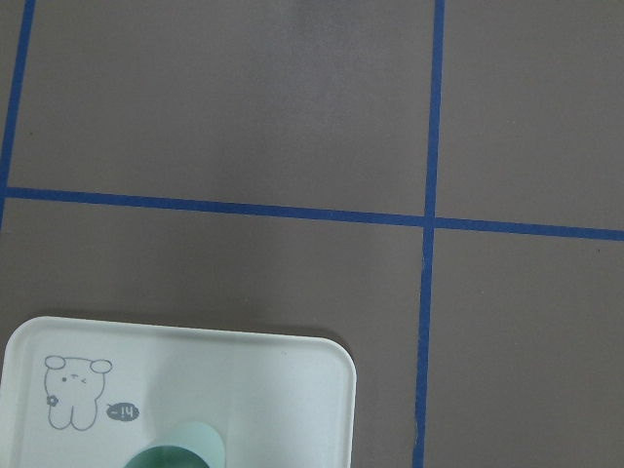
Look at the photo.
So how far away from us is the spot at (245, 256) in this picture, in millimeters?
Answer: Approximately 421 mm.
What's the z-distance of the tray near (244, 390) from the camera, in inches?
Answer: That's 16.0 in.
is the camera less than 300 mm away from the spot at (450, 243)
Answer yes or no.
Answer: no
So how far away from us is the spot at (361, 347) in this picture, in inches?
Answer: It's 16.4 in away.
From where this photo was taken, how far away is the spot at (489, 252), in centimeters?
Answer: Approximately 42.7 cm.
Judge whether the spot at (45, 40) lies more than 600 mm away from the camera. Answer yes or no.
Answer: no
